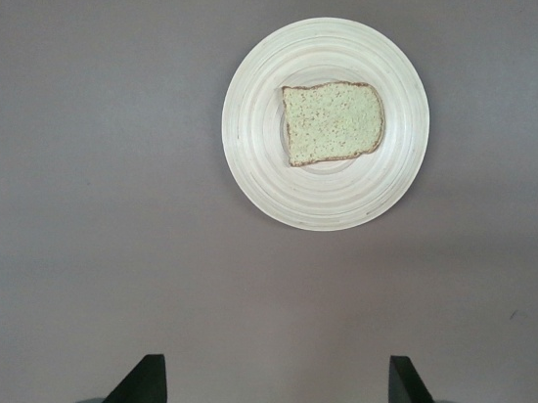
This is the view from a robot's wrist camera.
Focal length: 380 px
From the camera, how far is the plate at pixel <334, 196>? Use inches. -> 23.2 in, roughly.
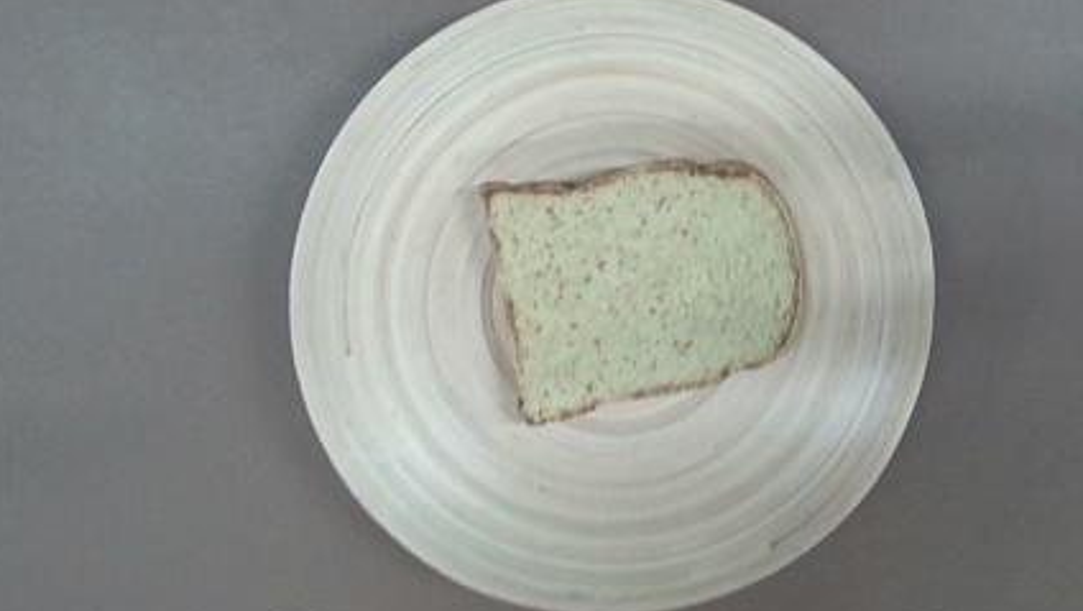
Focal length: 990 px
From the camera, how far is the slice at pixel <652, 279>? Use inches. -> 18.5 in, roughly.
